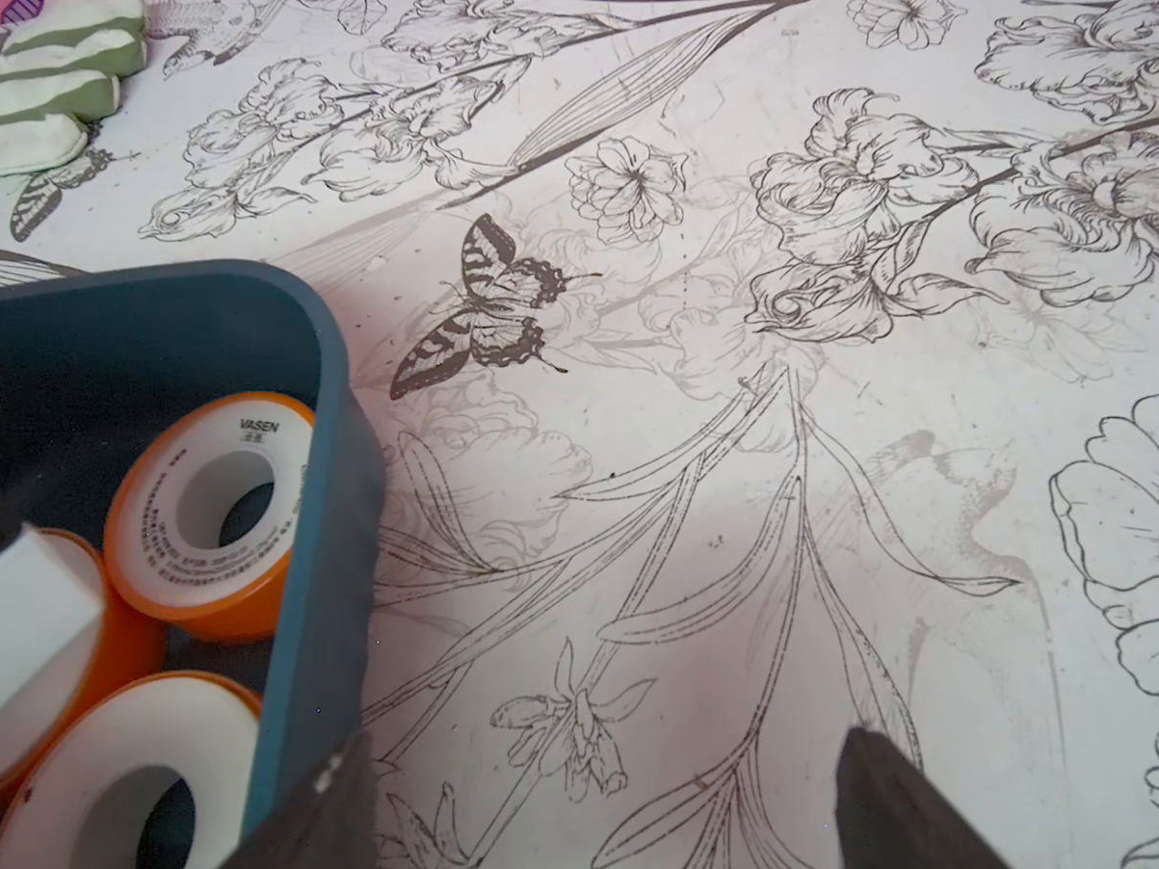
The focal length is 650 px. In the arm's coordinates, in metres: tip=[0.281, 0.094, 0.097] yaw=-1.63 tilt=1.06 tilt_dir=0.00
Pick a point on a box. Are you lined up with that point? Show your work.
Box: pixel (319, 478)
Where the gripper would land, going straight down: (646, 819)
Offset right in the image ≈ -0.074 m
Offset up in the image ≈ 0.063 m
Image right, in the arm's axes = (cos(yaw), sin(yaw)) = (cos(-1.63), sin(-1.63)) = (-0.059, -0.998)
Image up, in the arm's axes = (-sin(yaw), cos(yaw)) = (0.998, -0.059)
Move = offset right · image right + offset up · image up = -0.074 · (-0.059, -0.998) + 0.063 · (0.998, -0.059) = (0.067, 0.070) m
Goal = tip + move = (0.281, 0.094) + (0.067, 0.070) = (0.348, 0.164) m
Length of the move = √(0.067² + 0.070²) = 0.097 m
Lined up (within 0.02 m)? 0.097 ≥ 0.02, so no
